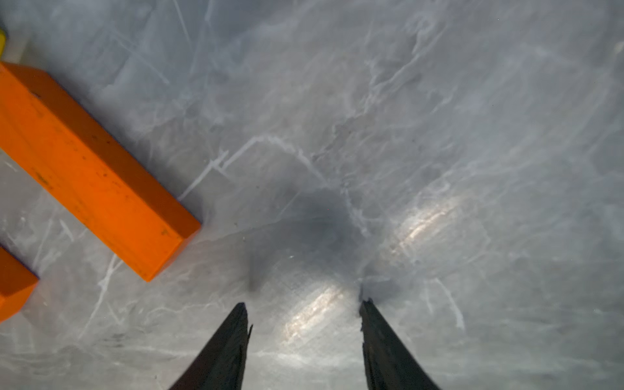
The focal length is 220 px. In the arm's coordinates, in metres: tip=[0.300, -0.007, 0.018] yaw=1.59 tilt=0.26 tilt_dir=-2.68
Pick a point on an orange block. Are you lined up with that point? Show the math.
Orange block: at (57, 142)
Going straight down, the gripper lands at: (309, 300)
Error right in the picture ≈ -0.095 m
Error up in the picture ≈ 0.068 m
Picture right, in the arm's axes = (cos(yaw), sin(yaw)) = (cos(1.59), sin(1.59)) = (-0.019, 1.000)
Picture up, in the arm's axes = (-sin(yaw), cos(yaw)) = (-1.000, -0.019)
Move = error right × picture right + error up × picture up = -0.095 × (-0.019, 1.000) + 0.068 × (-1.000, -0.019) = (-0.066, -0.096) m
Target = tip + move = (0.300, -0.007) + (-0.066, -0.096) = (0.234, -0.103) m
Length of the move = √((-0.066)² + (-0.096)²) = 0.116 m
Lined up (within 0.02 m)? 0.116 ≥ 0.02, so no
